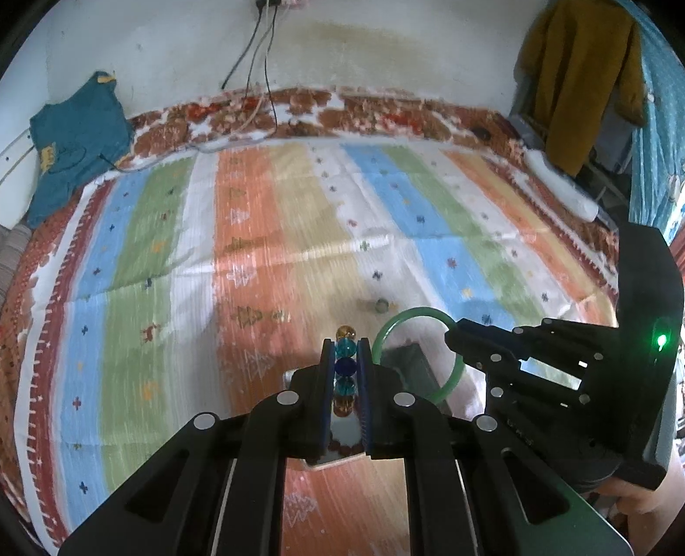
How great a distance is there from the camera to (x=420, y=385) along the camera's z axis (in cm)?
25.4

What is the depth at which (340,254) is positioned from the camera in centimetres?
40.4

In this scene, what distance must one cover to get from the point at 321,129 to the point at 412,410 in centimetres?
79.4

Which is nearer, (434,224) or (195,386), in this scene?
(195,386)

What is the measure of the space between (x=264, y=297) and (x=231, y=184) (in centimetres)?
28.1

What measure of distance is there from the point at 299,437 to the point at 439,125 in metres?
1.063

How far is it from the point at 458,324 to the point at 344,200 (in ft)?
1.214

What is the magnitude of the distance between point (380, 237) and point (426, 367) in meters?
0.239

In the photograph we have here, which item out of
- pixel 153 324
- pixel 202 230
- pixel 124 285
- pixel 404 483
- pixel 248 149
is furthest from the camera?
pixel 248 149

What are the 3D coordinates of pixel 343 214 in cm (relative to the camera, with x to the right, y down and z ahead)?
(0.1, -11.3, 46.5)

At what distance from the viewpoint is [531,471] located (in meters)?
0.041

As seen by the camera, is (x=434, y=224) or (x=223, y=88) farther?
(x=223, y=88)

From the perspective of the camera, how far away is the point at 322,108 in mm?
762

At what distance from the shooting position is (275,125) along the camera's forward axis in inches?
26.72

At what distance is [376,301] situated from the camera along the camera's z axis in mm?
363

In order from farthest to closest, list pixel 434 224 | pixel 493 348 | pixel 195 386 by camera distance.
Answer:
pixel 434 224 → pixel 195 386 → pixel 493 348

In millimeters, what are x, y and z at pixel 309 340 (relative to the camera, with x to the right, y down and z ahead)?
(-40, 75, 316)

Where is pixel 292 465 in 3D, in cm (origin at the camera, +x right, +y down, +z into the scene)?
(-5.0, 18.5, 21.5)

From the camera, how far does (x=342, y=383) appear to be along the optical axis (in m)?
0.113

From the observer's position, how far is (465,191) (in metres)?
0.606

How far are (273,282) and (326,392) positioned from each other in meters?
0.294

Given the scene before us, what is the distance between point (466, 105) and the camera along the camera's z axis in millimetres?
964

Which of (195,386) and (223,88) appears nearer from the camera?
(195,386)
